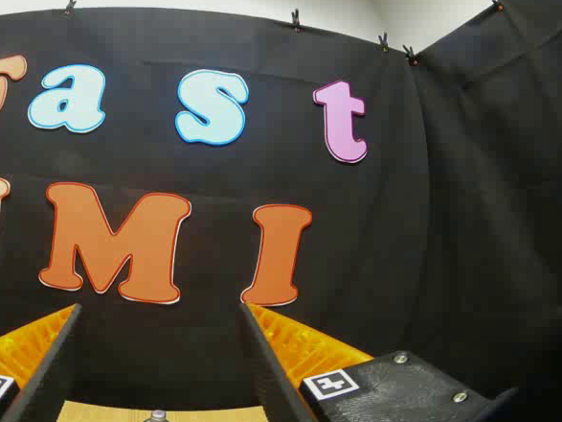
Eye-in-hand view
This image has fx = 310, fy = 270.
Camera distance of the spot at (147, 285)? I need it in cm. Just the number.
67.3

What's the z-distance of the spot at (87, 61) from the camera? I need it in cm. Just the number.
64.9

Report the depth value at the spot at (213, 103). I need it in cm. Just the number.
75.1

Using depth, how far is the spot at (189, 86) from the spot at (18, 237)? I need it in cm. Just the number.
63.9

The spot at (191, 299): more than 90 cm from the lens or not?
no

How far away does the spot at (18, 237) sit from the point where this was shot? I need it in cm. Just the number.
57.1

